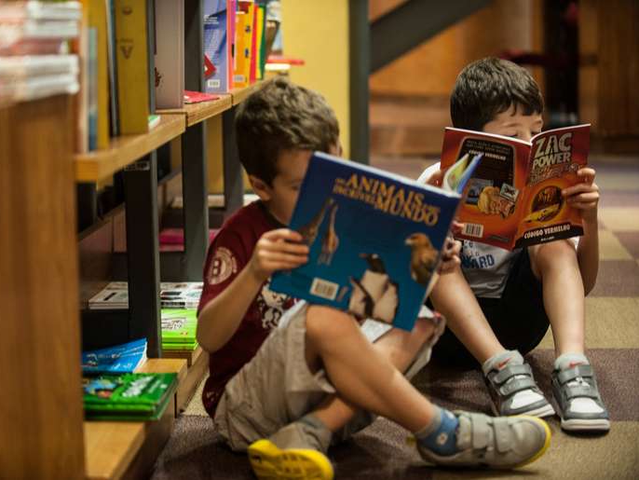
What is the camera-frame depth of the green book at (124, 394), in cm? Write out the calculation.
Edge pixels: (82, 386), (176, 386)
Actual span parallel to the image plane ≈ 14.0 cm
Span in the image = 176 - 82 = 94 px
Focal length ≈ 2020 px
Distance = focal length * actual span / span in the image = 2020 * 14.0 / 94 = 300.9 cm
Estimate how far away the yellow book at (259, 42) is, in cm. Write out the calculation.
Edge pixels: (260, 5), (259, 79)
Actual span parallel to the image plane ≈ 16.6 cm
Span in the image = sqrt((260 - 259)^2 + (79 - 5)^2) = 74 px
Distance = focal length * actual span / span in the image = 2020 * 16.6 / 74 = 453.1 cm
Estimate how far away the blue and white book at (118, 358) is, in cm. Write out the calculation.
Edge pixels: (81, 368), (146, 352)
Actual span parallel to the image plane ≈ 10.7 cm
Span in the image = sqrt((146 - 81)^2 + (368 - 352)^2) = 67 px
Distance = focal length * actual span / span in the image = 2020 * 10.7 / 67 = 322.6 cm
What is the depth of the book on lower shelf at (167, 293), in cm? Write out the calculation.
Edge pixels: (89, 298), (200, 298)
Actual span parallel to the image plane ≈ 20.0 cm
Span in the image = 200 - 89 = 111 px
Distance = focal length * actual span / span in the image = 2020 * 20.0 / 111 = 364.0 cm
